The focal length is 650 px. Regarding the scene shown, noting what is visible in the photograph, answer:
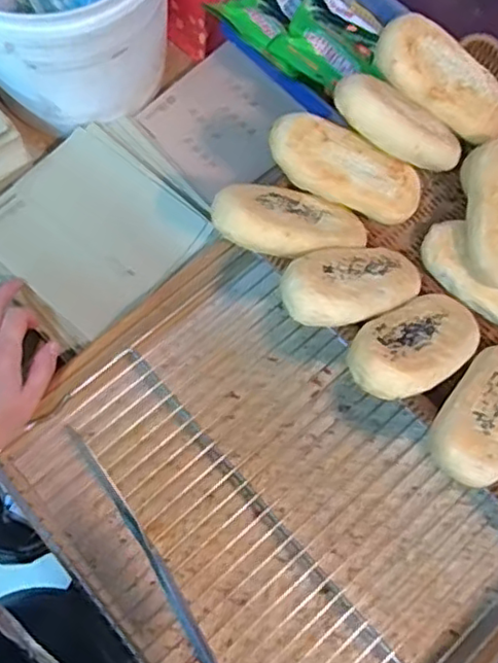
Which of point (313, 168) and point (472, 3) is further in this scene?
point (472, 3)

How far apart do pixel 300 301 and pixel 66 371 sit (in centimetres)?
22.4

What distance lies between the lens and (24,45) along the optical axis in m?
0.550

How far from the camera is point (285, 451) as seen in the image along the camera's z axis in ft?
1.978

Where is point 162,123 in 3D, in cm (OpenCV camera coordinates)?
(-9.3, -22.3, 69.4)

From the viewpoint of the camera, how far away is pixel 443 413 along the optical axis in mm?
496

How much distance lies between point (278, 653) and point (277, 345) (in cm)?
26.6

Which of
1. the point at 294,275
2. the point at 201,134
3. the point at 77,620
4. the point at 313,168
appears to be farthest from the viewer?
the point at 77,620

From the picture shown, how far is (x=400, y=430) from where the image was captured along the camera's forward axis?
581mm

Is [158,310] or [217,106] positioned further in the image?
[217,106]

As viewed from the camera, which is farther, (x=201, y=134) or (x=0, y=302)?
(x=201, y=134)

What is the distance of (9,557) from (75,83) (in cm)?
85.0

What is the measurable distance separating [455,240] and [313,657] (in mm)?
374

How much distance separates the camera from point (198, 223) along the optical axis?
628 mm

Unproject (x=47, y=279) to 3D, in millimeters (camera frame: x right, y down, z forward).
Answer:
(-195, -50, 626)

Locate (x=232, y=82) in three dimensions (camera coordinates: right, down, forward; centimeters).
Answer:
(-1.9, -27.1, 71.0)

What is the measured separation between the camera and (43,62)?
1.887 feet

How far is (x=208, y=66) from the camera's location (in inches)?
28.14

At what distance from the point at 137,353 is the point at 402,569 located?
0.301 metres

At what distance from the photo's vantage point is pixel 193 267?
61.6 centimetres

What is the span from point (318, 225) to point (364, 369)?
0.137m

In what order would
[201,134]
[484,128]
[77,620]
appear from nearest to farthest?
[484,128]
[201,134]
[77,620]

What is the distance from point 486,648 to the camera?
0.528 m
